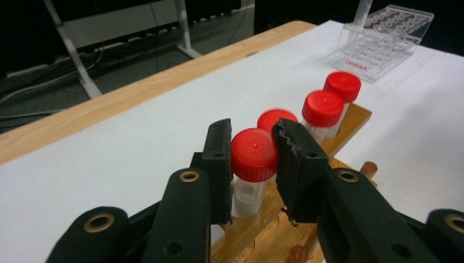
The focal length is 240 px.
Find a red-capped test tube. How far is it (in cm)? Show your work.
Position in the image: (255, 156)
Edge pixels: (234, 173), (274, 173)
Size in pixels = 274 − 234 = 40 px
True size ≈ 1.4 cm
Distance = focal length × true size ÷ size in pixels = 240 × 1.4 ÷ 40 = 8.4 cm
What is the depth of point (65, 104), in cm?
139.2
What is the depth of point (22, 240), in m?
0.21
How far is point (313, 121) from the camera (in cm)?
13.1
